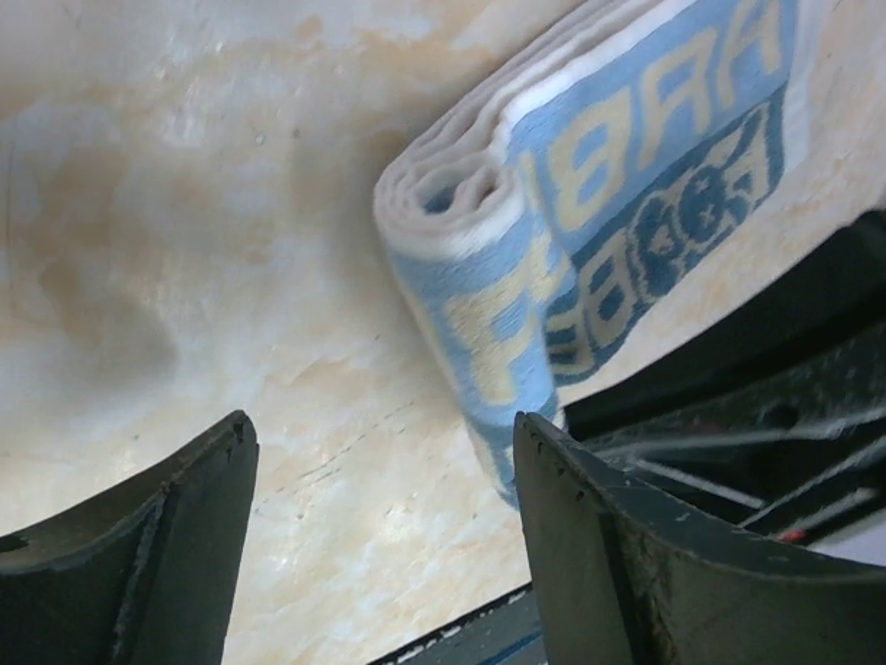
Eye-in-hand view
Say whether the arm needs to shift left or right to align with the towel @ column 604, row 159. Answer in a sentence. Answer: In this image, the towel sits on the gripper's right.
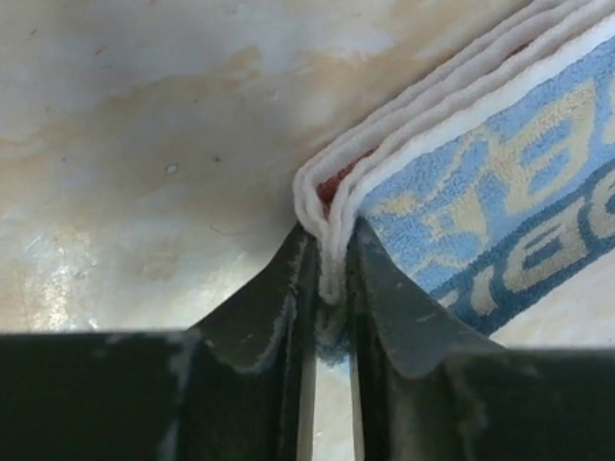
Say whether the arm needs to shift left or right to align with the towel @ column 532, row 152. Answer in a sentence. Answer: In this image, the towel @ column 532, row 152 sits on the gripper's right.
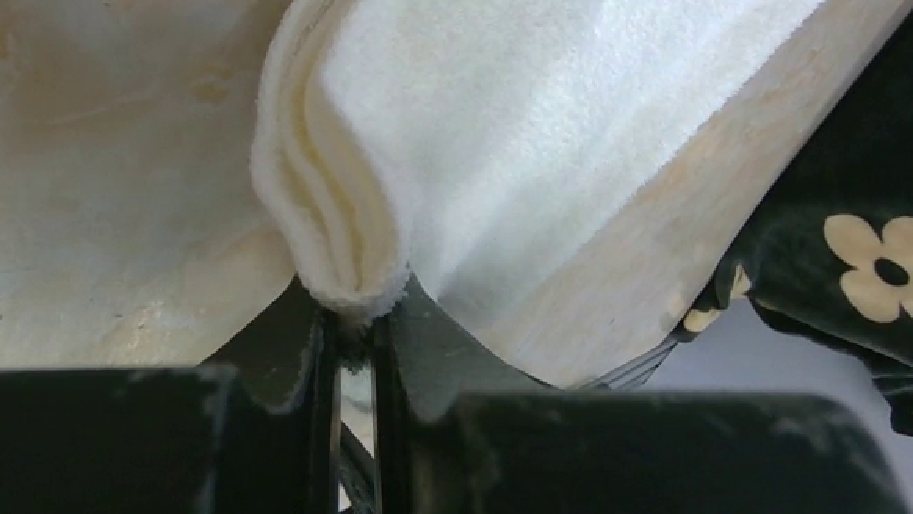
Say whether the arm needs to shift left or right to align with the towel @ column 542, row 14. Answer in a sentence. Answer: In this image, the towel @ column 542, row 14 sits on the gripper's right.
